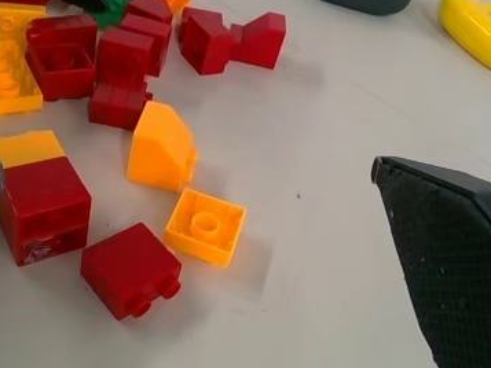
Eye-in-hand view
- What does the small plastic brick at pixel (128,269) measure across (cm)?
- 3.3 centimetres
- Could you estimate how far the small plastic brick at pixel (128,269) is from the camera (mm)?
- 214 millimetres
